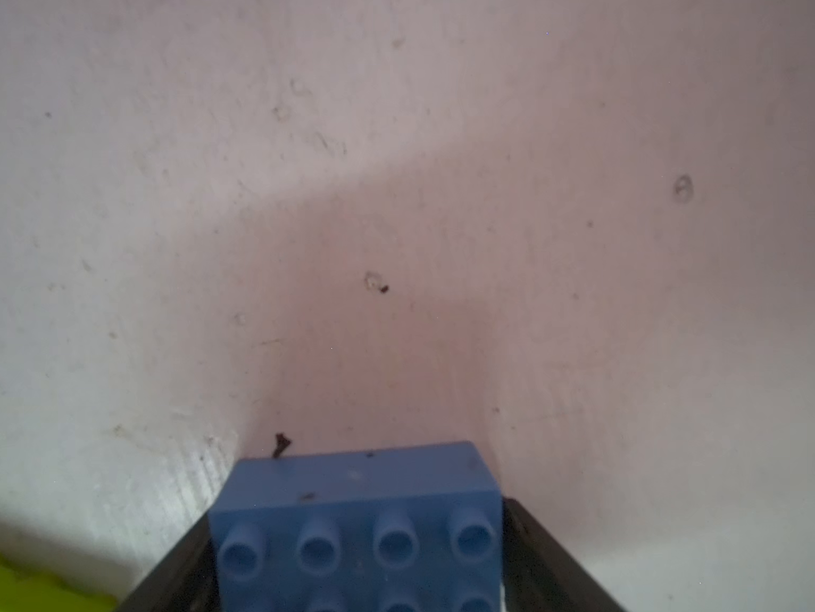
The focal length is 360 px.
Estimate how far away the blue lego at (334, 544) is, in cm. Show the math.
Actual span ≈ 5.9 cm
Edges: (216, 552), (501, 535)
Span in the image = √((501 - 216)² + (552 - 535)²) = 286 px
Depth = focal length × actual span / span in the image = 360 × 5.9 / 286 = 7.4 cm
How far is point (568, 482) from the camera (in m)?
0.098
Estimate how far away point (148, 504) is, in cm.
9.7
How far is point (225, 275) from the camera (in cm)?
8.8
